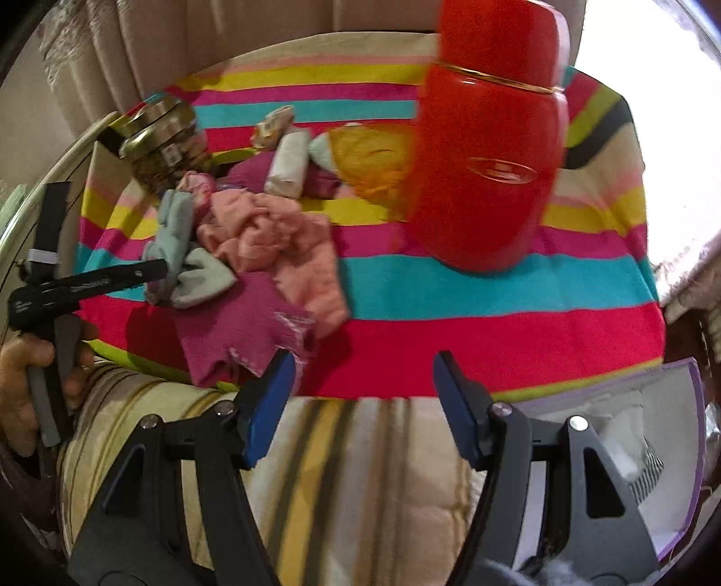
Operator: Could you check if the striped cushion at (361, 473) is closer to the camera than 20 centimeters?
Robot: Yes.
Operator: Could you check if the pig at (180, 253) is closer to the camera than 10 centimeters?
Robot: No.
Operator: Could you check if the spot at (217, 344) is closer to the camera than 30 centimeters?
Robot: Yes.
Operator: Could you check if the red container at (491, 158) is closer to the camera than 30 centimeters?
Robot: Yes.
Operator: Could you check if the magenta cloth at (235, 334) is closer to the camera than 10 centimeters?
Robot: No.
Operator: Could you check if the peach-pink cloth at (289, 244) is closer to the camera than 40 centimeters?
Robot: Yes.
